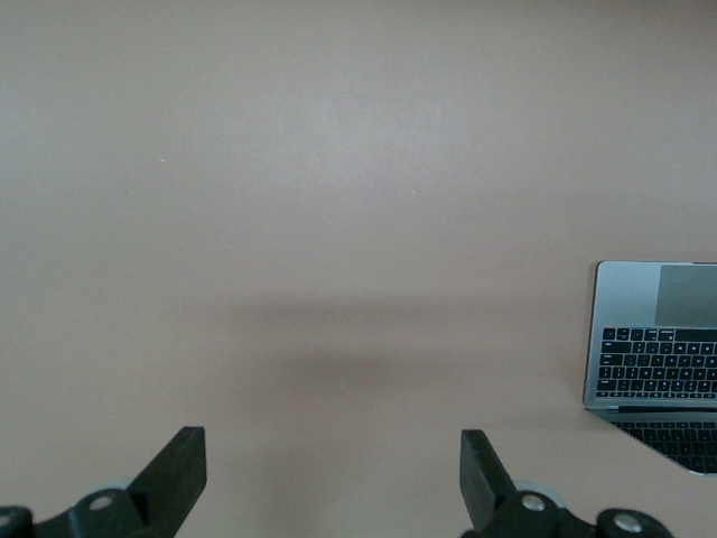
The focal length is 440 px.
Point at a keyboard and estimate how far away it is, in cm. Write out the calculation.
Location: (645, 363)
Opposite edges: (656, 398), (657, 328)
Apparent span = sqrt((657 - 656)^2 + (398 - 328)^2) = 70 px
Actual span ≈ 10.0 cm
Depth = focal length * actual span / apparent span = 440 * 10.0 / 70 = 62.9 cm
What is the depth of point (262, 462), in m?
0.626
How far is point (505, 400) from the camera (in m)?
0.610
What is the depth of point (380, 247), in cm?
58.0
